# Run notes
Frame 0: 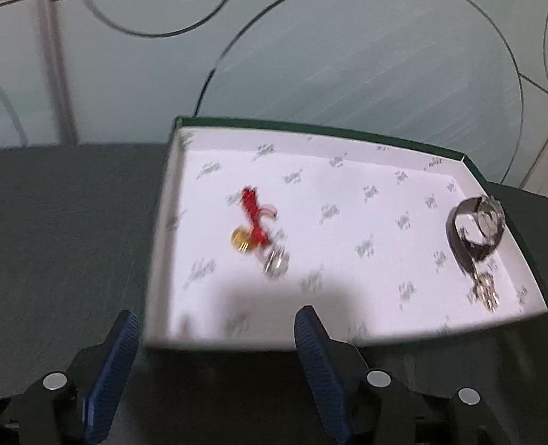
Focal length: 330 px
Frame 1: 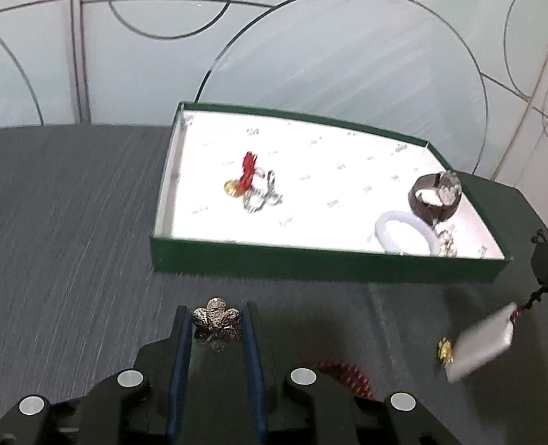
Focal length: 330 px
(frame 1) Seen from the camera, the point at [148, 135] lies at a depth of 33.7 centimeters.
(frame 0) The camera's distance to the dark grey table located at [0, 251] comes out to 18.0 centimeters.
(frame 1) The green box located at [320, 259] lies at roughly 22.1 centimeters from the camera.
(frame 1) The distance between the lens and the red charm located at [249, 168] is 30.2 centimeters.
